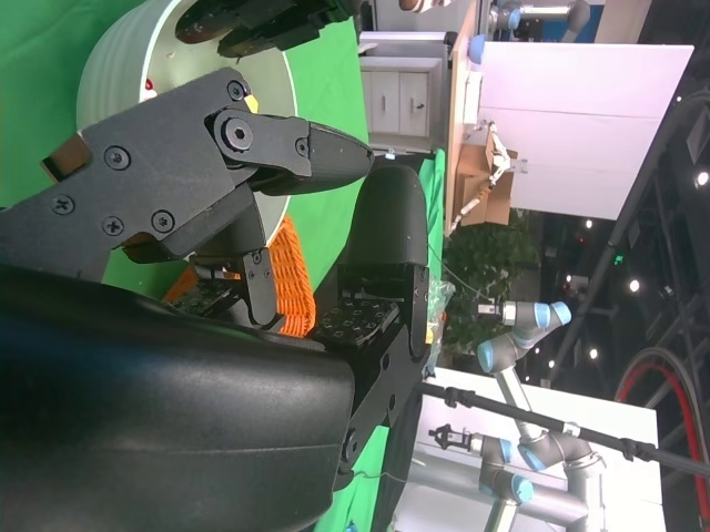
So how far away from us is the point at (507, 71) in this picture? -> The camera is 244.7 centimeters from the point at (507, 71).
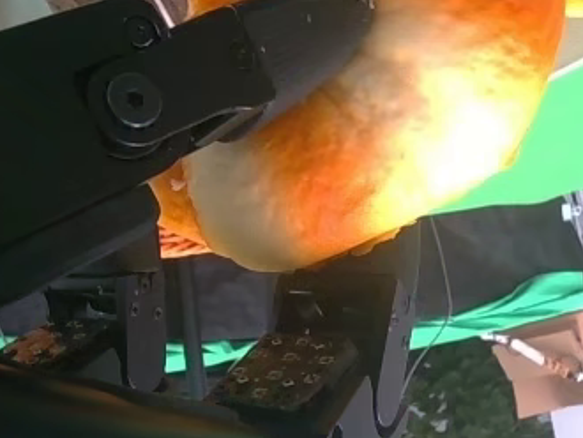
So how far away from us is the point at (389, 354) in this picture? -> The camera is 12.0 centimeters from the point at (389, 354).
